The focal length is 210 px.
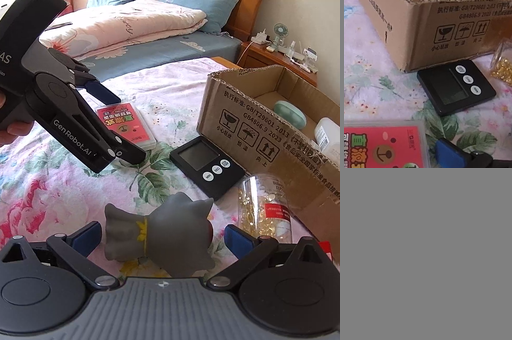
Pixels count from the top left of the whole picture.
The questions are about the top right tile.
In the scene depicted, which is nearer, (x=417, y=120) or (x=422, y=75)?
(x=417, y=120)

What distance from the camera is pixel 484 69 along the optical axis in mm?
233

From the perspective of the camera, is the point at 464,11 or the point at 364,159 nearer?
the point at 364,159

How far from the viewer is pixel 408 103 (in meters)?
0.18

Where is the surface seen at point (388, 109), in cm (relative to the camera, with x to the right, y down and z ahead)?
(-3.2, 2.2, 17.1)

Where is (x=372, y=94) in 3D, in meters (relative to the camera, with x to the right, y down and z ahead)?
(-0.048, 0.009, 0.177)

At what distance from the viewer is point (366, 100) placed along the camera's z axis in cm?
17.2

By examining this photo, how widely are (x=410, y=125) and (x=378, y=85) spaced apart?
0.05 meters

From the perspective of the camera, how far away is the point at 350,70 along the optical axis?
0.624 ft

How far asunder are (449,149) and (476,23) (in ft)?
0.41

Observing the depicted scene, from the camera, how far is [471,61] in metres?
0.23

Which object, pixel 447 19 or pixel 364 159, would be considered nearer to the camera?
pixel 364 159

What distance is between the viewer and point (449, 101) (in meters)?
0.18

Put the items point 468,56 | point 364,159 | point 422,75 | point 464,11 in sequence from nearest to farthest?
point 364,159
point 464,11
point 422,75
point 468,56

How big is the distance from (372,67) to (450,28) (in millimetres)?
83

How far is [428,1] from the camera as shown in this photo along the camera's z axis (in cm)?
15.0

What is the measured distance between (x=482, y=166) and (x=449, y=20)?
0.410ft

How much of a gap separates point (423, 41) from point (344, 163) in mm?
116

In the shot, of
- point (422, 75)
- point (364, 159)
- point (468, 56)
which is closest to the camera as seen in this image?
point (364, 159)

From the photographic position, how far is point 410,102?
0.596 feet

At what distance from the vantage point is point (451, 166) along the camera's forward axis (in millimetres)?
123

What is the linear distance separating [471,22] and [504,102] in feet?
0.28

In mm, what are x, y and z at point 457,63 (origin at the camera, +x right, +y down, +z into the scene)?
(32, -21, 218)
